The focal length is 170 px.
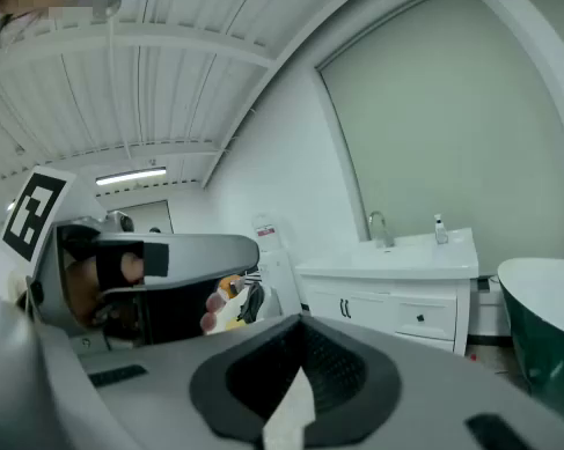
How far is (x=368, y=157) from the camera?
1.20 metres

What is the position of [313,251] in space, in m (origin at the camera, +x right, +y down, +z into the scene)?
(0.306, 0.265, 1.694)

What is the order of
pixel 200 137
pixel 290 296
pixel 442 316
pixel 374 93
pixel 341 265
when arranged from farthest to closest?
pixel 200 137
pixel 290 296
pixel 374 93
pixel 341 265
pixel 442 316

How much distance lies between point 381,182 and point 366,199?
0.19 meters

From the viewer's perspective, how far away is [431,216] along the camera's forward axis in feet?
2.97

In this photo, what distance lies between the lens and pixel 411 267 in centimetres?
55.2

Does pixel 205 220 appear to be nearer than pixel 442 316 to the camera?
No

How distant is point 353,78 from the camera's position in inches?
44.27

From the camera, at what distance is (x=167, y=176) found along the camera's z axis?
3.54m

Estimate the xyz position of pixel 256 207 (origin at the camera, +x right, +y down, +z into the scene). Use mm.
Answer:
(-355, -241, 2441)

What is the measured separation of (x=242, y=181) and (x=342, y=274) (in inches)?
87.52

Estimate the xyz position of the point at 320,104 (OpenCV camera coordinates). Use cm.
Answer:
(28.9, -101.0, 127.9)

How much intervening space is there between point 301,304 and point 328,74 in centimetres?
248.1

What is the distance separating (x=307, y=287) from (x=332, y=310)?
0.772 ft

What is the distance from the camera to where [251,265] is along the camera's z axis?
0.11 metres

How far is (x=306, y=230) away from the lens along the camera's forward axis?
171.9cm

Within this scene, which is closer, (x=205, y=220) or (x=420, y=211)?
(x=420, y=211)

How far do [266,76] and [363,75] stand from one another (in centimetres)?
96.7

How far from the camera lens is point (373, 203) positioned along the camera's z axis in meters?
1.24

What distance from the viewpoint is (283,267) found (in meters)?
1.96

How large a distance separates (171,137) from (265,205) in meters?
1.83

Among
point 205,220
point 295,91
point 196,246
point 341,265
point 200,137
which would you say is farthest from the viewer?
point 205,220

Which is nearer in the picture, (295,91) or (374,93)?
(374,93)
